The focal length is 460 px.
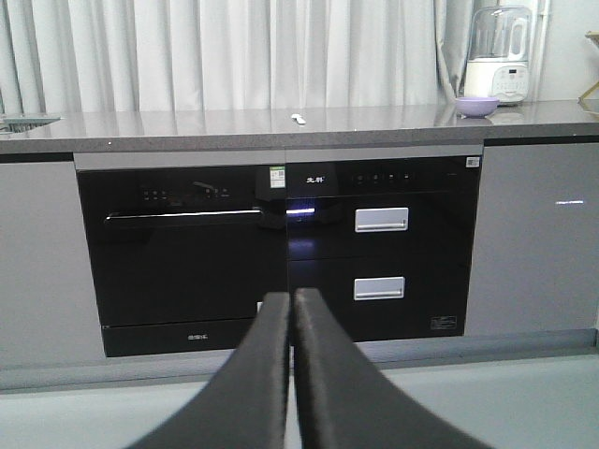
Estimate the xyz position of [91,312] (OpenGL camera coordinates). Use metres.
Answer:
(-0.605, -0.329, -1.447)

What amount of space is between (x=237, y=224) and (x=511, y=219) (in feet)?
2.79

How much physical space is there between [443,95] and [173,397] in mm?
1548

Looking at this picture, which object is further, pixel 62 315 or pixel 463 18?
pixel 463 18

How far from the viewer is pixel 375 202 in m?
1.42

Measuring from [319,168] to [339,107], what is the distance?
0.64 m

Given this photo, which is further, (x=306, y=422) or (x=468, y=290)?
(x=468, y=290)

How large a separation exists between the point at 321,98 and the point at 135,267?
39.91 inches

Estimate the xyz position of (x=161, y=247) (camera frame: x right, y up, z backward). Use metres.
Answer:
(-0.379, -0.125, -1.397)

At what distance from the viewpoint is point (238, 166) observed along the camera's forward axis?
1.35 meters

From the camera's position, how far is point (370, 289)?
151.4 cm

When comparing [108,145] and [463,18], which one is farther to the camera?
[463,18]

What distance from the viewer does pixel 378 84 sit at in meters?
1.93

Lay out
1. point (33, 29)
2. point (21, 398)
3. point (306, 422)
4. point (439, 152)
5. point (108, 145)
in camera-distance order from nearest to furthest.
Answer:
point (306, 422) → point (108, 145) → point (439, 152) → point (21, 398) → point (33, 29)

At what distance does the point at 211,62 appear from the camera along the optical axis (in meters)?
1.85

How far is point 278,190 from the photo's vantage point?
1.38 m

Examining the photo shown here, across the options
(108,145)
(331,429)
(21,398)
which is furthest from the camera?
(21,398)

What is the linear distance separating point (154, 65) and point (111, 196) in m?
0.73

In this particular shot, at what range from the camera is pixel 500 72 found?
68.28 inches

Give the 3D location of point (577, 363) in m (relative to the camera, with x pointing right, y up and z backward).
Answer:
(0.991, -0.541, -1.617)

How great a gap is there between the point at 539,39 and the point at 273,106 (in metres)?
1.10

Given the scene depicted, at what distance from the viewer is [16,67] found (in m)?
1.84

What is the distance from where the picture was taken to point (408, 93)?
1959 millimetres
